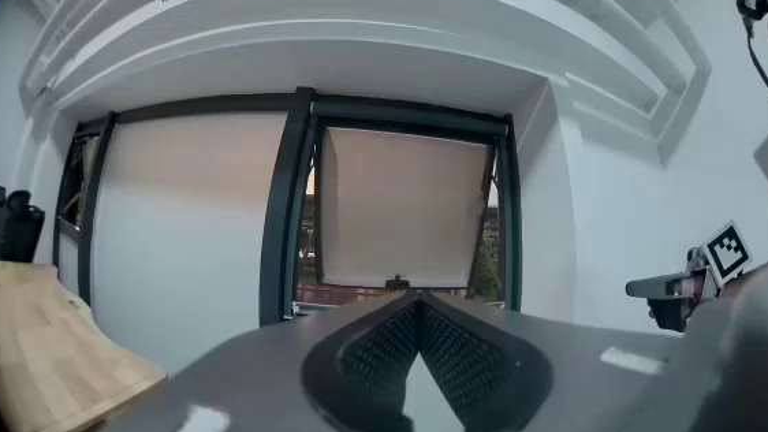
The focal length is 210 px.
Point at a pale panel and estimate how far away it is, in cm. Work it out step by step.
Pixel: (396, 205)
Edge pixels: (319, 205), (482, 216)
Span in pixels = sqrt((482 - 319)^2 + (216 - 205)^2) = 163 px
Real span ≈ 82.0 cm
Distance from the camera = focal length * real span / span in pixels = 210 * 82.0 / 163 = 105.6 cm
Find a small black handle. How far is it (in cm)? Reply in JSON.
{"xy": [396, 283], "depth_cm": 103.4}
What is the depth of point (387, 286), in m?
1.03
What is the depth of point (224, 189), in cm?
73.7
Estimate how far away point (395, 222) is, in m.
1.00
